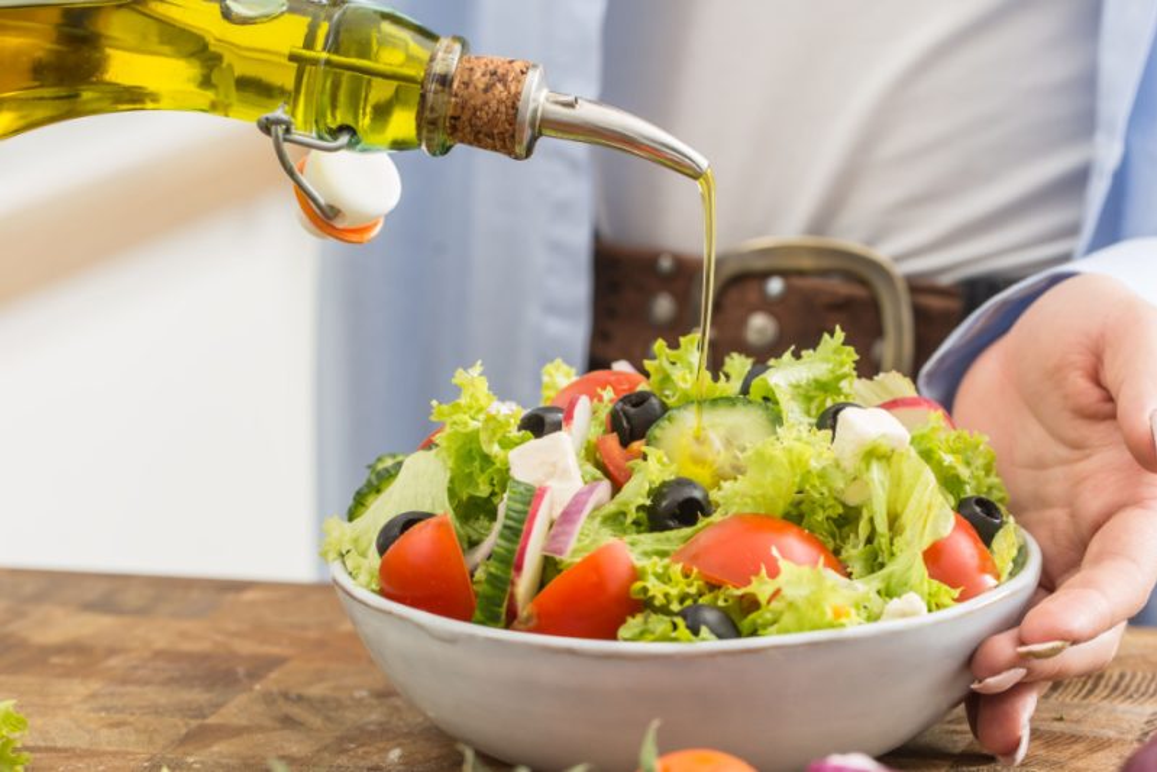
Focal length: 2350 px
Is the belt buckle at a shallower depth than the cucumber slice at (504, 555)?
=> Nope
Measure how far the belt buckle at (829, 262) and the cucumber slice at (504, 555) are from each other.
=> About 0.304 meters apart.
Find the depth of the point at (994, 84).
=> Around 0.902 meters.
